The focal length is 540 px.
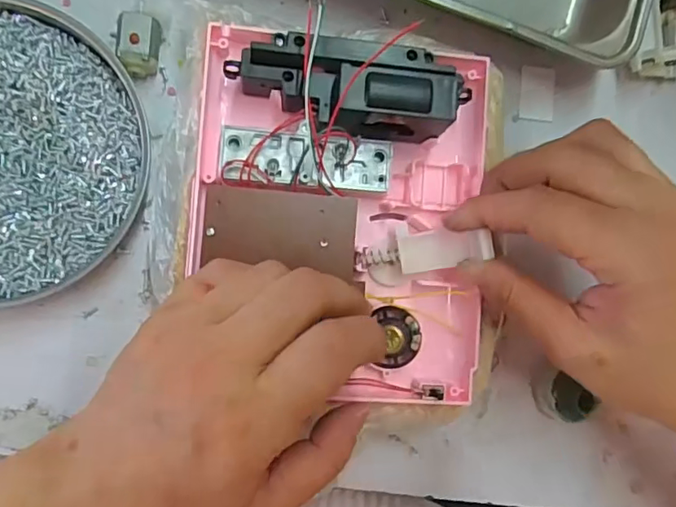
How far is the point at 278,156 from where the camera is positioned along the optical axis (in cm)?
24.3

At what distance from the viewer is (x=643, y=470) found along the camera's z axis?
30.5 centimetres

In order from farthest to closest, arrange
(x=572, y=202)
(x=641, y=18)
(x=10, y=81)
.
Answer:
(x=641, y=18) > (x=10, y=81) > (x=572, y=202)

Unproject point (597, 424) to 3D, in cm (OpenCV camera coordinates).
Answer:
(14.5, 9.6, 30.3)

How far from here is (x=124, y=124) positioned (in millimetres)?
252

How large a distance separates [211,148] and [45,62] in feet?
0.284

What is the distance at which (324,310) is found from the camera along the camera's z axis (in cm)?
19.6

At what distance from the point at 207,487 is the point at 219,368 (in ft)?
0.131

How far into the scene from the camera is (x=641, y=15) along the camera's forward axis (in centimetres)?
27.3

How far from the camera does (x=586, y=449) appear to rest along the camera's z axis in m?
0.301

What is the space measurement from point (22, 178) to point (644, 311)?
265 millimetres

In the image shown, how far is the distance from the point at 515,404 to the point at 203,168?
0.205 meters

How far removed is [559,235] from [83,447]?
0.633 feet

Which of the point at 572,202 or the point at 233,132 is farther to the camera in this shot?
the point at 233,132

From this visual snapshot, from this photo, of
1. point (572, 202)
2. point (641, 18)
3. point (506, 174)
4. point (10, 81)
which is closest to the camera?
point (572, 202)

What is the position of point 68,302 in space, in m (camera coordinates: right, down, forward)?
(-0.130, 0.024, 0.262)

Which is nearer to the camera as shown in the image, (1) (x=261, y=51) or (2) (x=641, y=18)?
(1) (x=261, y=51)

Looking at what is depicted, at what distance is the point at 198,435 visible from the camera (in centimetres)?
18.0

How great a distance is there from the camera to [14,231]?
0.807 feet

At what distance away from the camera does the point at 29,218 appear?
24.9cm

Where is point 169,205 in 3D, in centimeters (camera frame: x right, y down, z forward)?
(-7.4, -2.1, 23.7)

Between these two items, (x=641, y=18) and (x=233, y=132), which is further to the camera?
(x=641, y=18)

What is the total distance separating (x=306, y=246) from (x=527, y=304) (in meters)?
0.097
